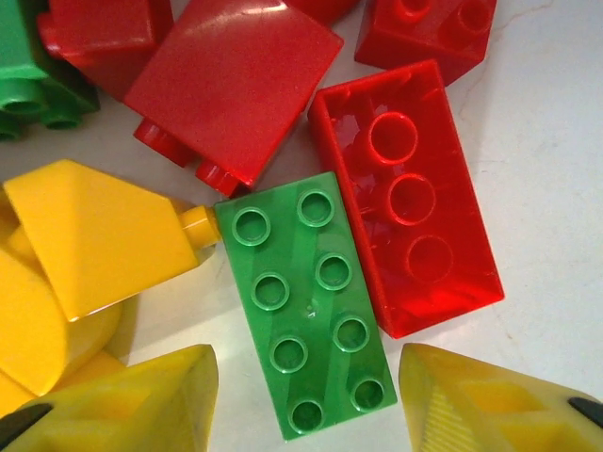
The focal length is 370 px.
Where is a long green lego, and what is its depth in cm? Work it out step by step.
Position in the image: (287, 235)
Endpoints: (273, 189), (340, 421)
Span in the image = sqrt((340 - 273)^2 + (421 - 189)^2) = 241 px
Physical span ≈ 6.0 cm
Depth = focal length * physical span / span in the image = 370 * 6.0 / 241 = 9.2 cm
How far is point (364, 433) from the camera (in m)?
0.115
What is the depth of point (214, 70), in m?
0.077
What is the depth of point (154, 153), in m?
0.106
